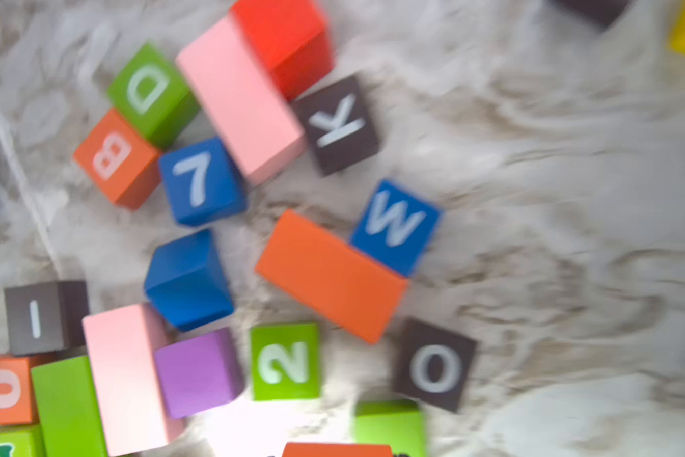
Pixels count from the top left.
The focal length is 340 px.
grip width for the pink block at column 247, row 110: 3.0 cm
the pink block at column 247, row 110 observed depth: 14.6 cm
